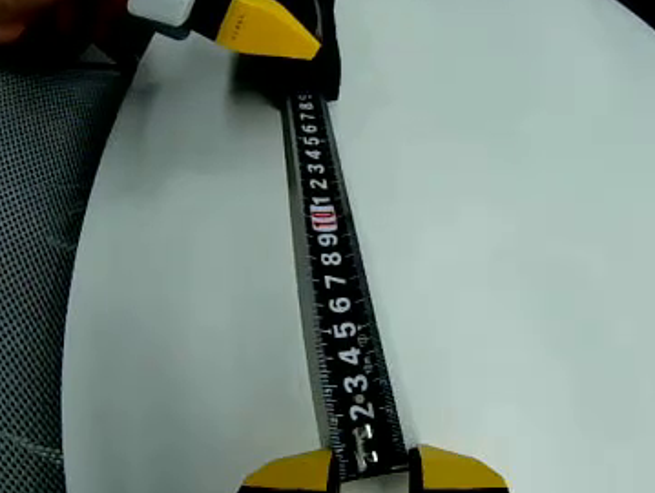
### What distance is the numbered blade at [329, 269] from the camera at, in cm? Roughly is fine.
About 15 centimetres.

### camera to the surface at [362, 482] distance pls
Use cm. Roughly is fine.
About 11 centimetres.

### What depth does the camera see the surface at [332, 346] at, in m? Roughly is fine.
About 0.13 metres.

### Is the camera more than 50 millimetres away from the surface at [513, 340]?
Yes.

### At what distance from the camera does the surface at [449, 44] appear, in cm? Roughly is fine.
About 22 centimetres.

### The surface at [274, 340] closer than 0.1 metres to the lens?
No.

